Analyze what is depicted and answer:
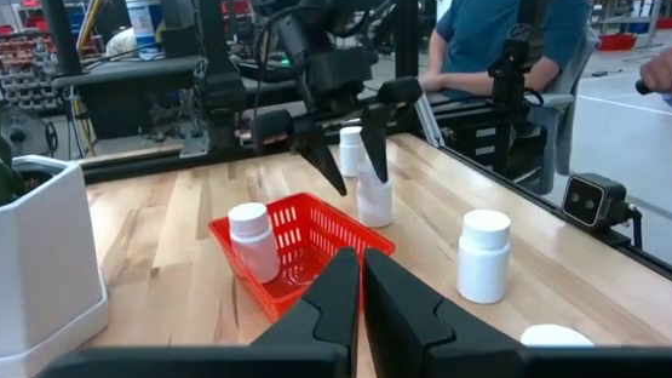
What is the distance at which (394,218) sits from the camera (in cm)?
49.2

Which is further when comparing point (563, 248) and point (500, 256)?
point (563, 248)

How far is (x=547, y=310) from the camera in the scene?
332 millimetres

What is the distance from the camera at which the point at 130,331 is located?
339mm

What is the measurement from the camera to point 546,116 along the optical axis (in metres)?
1.020

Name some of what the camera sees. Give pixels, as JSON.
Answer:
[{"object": "table", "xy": [418, 271]}]

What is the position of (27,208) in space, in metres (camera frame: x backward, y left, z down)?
(-0.263, 0.215, 0.014)

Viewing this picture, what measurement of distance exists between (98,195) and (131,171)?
3.17 inches

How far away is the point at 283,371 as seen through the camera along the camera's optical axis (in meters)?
0.034

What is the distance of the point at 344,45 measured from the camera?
38.8cm

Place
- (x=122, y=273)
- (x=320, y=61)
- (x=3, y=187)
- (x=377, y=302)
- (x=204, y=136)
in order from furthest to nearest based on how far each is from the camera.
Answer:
(x=204, y=136), (x=122, y=273), (x=320, y=61), (x=3, y=187), (x=377, y=302)

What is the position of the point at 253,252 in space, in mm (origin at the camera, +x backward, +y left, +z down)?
(-360, 76, 59)

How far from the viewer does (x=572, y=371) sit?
35 millimetres

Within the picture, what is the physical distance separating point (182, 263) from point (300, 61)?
253 millimetres

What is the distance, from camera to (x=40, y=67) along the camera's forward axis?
3.223 meters

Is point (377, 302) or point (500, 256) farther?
point (500, 256)

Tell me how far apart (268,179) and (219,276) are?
0.236m

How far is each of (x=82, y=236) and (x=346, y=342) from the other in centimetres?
33.8
